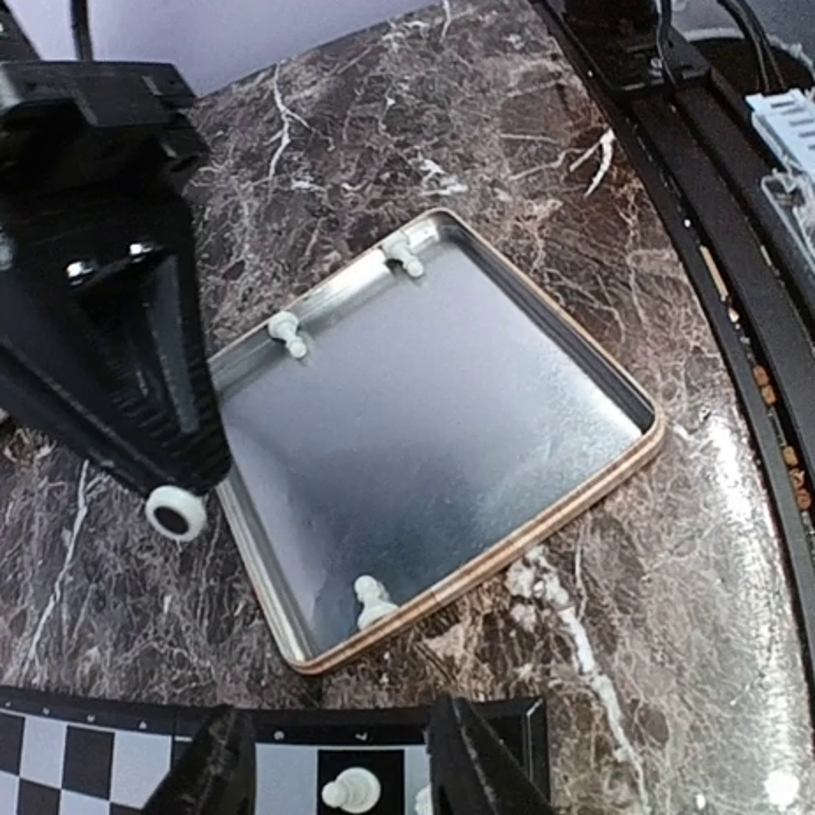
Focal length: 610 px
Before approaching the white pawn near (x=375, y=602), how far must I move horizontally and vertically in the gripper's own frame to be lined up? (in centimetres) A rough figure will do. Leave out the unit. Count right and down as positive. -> +1, +7
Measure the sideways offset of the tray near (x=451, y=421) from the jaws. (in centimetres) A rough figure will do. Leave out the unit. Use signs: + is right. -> +5
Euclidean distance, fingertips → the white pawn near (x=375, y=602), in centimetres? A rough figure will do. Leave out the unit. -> 12
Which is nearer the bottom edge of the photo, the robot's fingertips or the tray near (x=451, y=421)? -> the robot's fingertips
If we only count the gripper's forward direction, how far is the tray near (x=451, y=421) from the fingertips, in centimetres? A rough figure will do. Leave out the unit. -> 16
